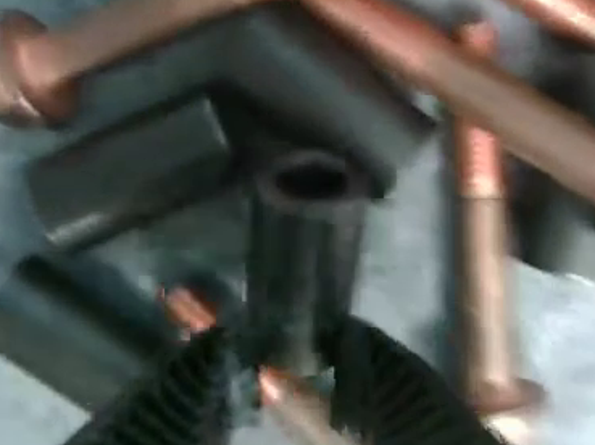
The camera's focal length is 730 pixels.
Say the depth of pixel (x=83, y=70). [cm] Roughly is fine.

12 cm

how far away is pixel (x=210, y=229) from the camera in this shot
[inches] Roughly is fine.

5 in

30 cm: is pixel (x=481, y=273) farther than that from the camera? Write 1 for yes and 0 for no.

0

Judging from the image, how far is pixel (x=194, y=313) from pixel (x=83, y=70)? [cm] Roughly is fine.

5 cm

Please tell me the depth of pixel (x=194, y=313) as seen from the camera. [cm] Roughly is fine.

13 cm

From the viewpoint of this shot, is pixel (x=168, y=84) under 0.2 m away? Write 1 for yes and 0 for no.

1

